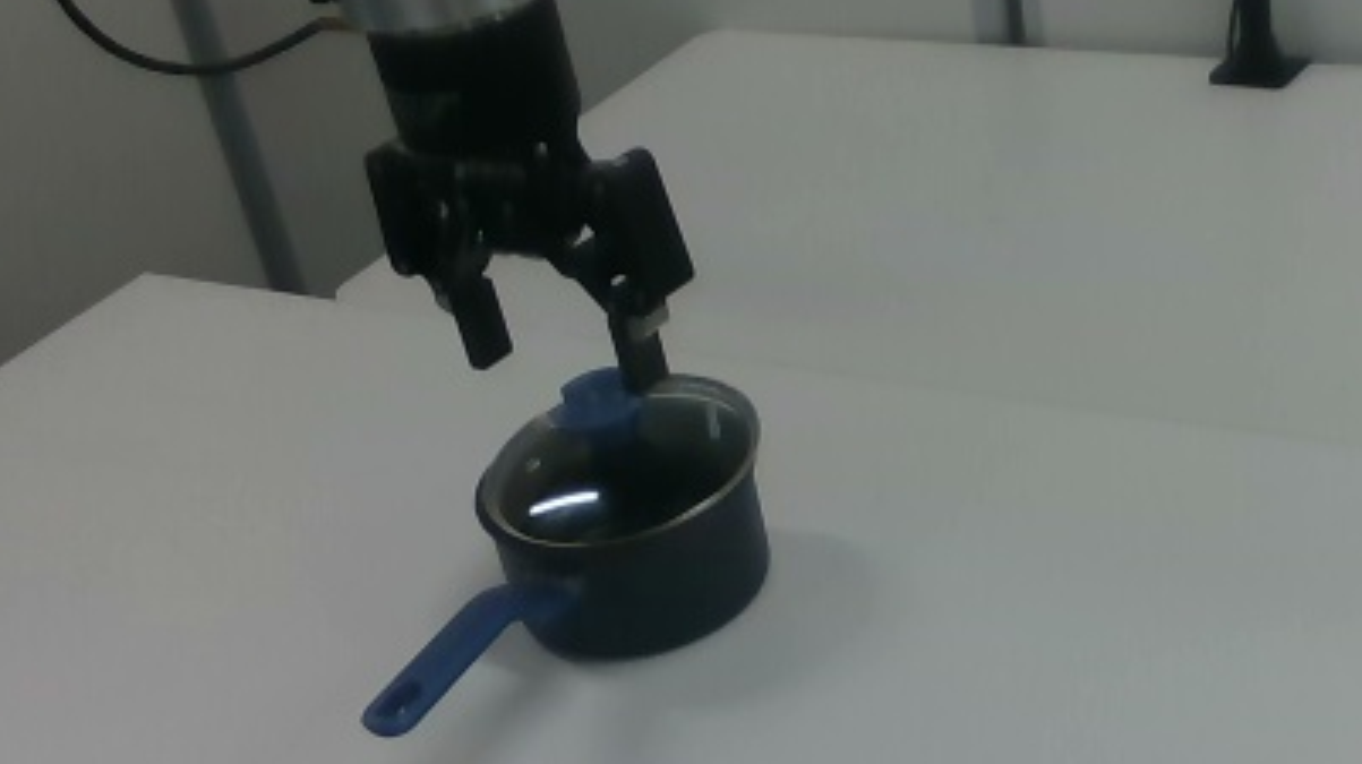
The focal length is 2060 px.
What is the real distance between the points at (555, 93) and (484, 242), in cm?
8.3
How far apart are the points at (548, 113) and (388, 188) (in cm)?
10.5
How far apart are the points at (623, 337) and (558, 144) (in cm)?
8.4
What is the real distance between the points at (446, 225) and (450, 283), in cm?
3.5
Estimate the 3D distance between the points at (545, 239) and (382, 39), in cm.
10.1
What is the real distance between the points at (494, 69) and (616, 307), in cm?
10.7
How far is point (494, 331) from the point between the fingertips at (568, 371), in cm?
4.6
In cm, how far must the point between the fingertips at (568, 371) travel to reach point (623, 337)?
5.8
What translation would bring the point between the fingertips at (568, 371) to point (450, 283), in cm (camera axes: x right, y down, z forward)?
-5.0, -3.8, -0.8
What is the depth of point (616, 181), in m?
0.814
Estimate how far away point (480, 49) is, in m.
0.795
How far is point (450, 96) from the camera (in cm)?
80.2
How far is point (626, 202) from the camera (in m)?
0.818
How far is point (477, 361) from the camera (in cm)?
91.7
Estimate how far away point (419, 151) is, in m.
0.822
